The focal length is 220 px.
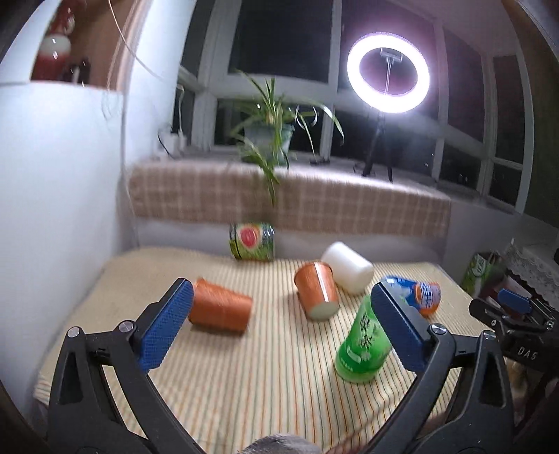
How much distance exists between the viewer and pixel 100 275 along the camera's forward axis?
14.44 inches

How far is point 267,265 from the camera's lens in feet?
1.538

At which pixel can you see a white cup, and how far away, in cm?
(348, 267), 38.6 cm

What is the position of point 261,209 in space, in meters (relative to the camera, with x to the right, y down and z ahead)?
(-0.043, -0.027, 0.499)

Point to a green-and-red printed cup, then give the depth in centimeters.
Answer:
(251, 241), 45.3 centimeters

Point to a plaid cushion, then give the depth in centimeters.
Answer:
(297, 199), 49.5 centimeters

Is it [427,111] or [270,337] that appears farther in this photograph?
[427,111]

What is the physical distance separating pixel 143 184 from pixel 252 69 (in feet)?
3.204

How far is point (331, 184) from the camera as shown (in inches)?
19.11

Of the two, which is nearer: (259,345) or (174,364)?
(174,364)

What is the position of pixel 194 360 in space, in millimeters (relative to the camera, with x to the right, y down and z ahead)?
(-113, 184, 223)

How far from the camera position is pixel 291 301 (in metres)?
0.366

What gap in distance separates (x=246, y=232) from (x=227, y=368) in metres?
0.289

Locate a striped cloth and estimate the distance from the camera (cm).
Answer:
(245, 383), 20.5 cm

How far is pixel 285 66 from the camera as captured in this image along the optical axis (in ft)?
3.310

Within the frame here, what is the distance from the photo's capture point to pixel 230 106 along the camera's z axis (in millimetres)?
1107

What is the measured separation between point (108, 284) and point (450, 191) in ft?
6.459

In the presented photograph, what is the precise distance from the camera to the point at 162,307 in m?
0.077

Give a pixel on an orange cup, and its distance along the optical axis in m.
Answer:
(220, 308), 0.264 m

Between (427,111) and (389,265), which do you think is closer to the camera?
(389,265)

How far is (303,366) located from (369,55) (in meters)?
0.782

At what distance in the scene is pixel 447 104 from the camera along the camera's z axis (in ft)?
3.512

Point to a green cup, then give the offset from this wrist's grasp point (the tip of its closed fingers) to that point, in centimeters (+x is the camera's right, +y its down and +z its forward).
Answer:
[363,345], offset (9.4, 10.5, 6.7)
